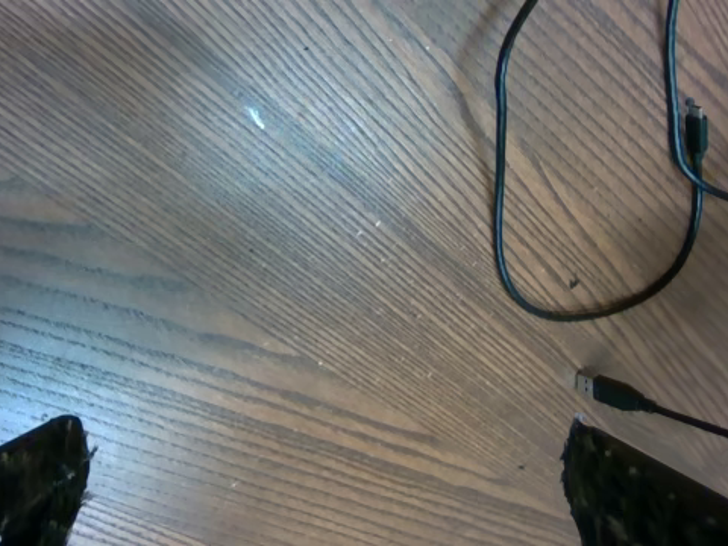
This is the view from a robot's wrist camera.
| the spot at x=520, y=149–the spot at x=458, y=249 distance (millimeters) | 64 |
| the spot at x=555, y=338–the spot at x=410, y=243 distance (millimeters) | 125 |
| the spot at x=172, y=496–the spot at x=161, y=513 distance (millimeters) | 11 |
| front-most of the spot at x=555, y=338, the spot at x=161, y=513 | spot at x=161, y=513 |
